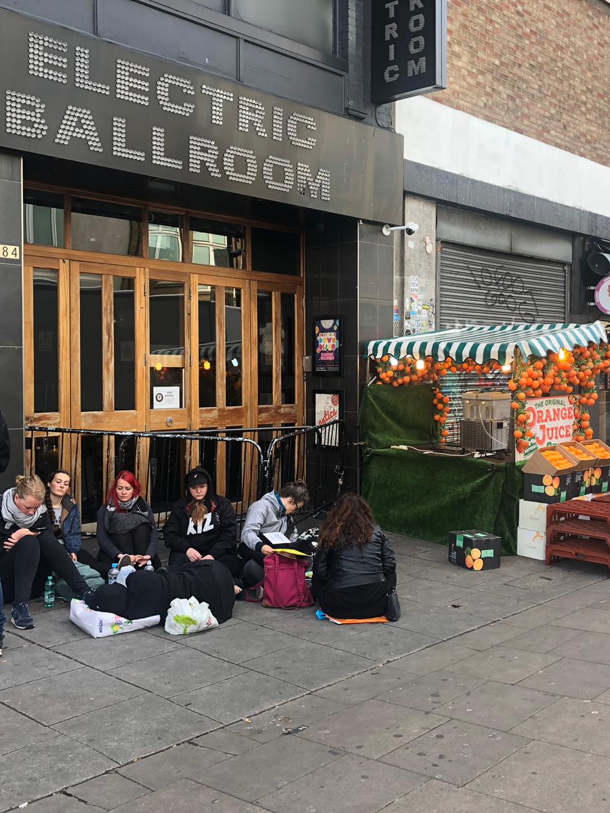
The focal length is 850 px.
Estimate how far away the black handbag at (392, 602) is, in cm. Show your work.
Endpoints: (392, 588), (392, 622)
Physical size ≈ 26.0 cm
Size in pixels = 622 − 588 = 34 px
Distance from the camera = focal length × physical size / size in pixels = 850 × 26.0 / 34 = 650.0 cm
